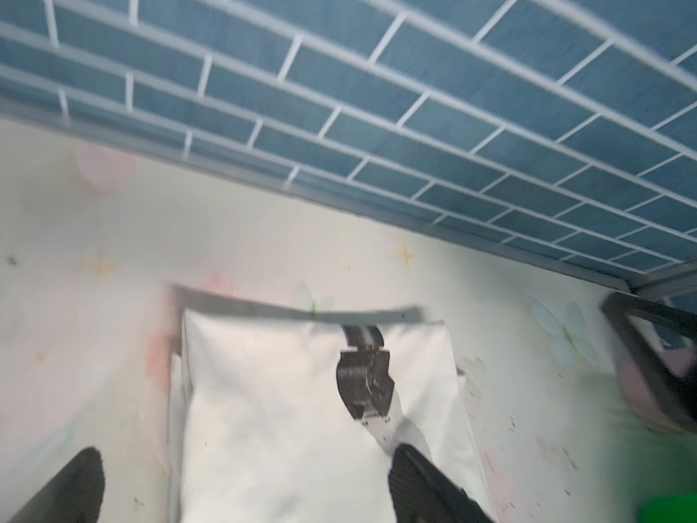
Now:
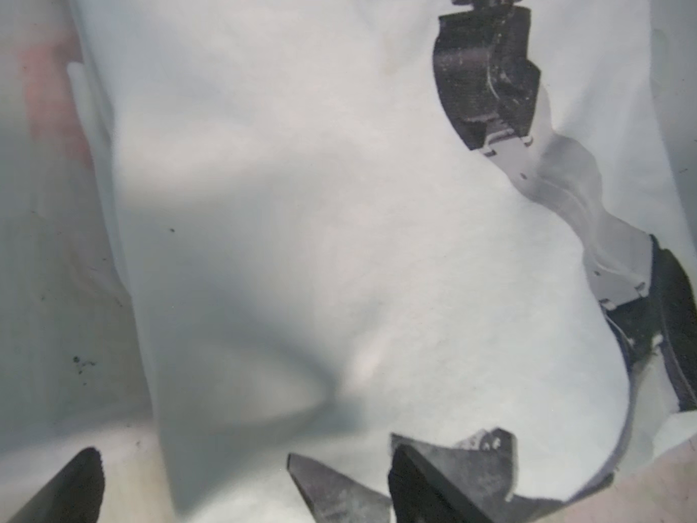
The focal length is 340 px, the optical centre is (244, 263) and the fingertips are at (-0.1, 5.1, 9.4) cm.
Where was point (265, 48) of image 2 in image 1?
[258, 358]
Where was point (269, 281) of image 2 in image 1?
[239, 476]
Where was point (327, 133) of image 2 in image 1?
[281, 402]
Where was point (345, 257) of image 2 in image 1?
[278, 469]
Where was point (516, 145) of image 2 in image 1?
[380, 421]
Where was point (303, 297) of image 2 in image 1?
[256, 488]
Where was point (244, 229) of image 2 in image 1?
[232, 446]
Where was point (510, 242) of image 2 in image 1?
[372, 476]
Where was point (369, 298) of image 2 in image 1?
[290, 495]
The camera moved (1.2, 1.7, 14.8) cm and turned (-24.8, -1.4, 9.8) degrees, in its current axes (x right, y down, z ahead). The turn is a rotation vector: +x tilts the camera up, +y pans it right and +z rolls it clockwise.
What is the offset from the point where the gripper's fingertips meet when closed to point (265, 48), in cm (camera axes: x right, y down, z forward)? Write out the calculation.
Match in image 1: (258, 358)
Lens distortion: small, but non-square pixels can throw off triangulation
Depth by eye ≈ 11.5 cm
Right of the camera ≈ 0.7 cm
Down from the camera ≈ -6.8 cm
From the fingertips = (right, down, depth) - fingertips = (0.7, -6.8, 11.5) - (-0.1, 5.1, 9.4) = (0.8, -11.9, 2.1) cm
Would closing now pinch that exact spot? no
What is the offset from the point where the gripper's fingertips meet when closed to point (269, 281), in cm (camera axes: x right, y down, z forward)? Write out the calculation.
Match in image 1: (239, 476)
Lens distortion: small, but non-square pixels can throw off triangulation
Depth by eye ≈ 11.6 cm
Right of the camera = (x - centre x) · depth / focal length = (269 - 244) · 11.6 / 340 = 0.9 cm
Down from the camera = (y - centre y) · depth / focal length = (281 - 263) · 11.6 / 340 = 0.6 cm
From the fingertips = (right, down, depth) - fingertips = (0.9, 0.6, 11.6) - (-0.1, 5.1, 9.4) = (1.0, -4.5, 2.2) cm
Would closing now pinch that exact spot? no
